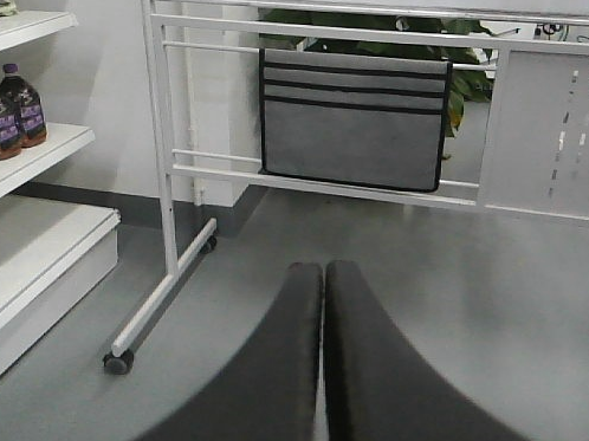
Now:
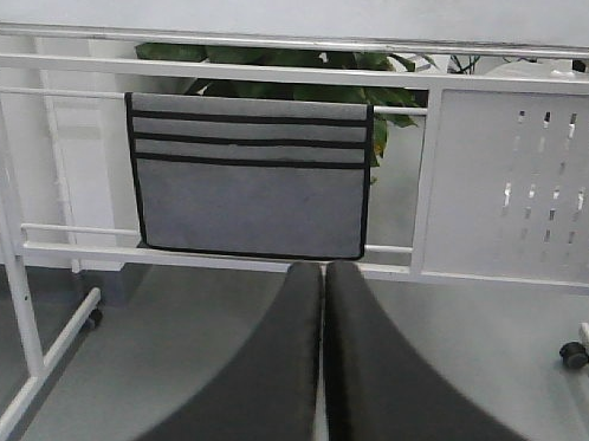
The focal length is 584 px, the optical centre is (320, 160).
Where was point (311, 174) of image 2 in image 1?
[399, 117]
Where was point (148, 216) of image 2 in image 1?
[268, 147]
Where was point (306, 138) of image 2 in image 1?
[397, 88]
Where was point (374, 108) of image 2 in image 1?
[453, 65]
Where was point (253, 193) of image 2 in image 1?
[351, 131]
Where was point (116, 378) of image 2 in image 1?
[229, 287]
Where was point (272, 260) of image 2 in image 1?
[363, 188]
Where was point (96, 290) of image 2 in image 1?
[213, 220]
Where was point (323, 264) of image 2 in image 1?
[404, 193]
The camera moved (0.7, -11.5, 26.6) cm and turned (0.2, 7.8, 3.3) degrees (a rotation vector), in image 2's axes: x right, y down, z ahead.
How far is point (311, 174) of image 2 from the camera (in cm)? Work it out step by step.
In image 1: (399, 117)
Lens distortion: small
Corrected for the turn = (399, 117) rotated by (-0.2, -7.8, -3.3) degrees = (317, 117)
Parallax in y = 117 − 174 = -57 px
Pixels from centre = 117 − 160 = -43 px
Depth = (focal length × move down − pixels from centre × move ahead) / parallax = (584 × (-11.5) − (-43) × 26.6) / (-57) = (-6716 − (-1143.8)) / (-57) = -5572.2 / (-57) = 97.8 cm
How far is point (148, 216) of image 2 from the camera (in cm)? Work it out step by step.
In image 1: (268, 147)
Lens distortion: small
Corrected for the turn = (268, 147) rotated by (-0.2, -7.8, -3.3) degrees = (186, 154)
Parallax in y = 154 − 216 = -62 px
Pixels from centre = 154 − 160 = -6 px
Depth = (focal length × move down − pixels from centre × move ahead) / parallax = (584 × (-11.5) − (-6) × 26.6) / (-62) = (-6716 − (-159.6)) / (-62) = -6556.4 / (-62) = 105.7 cm
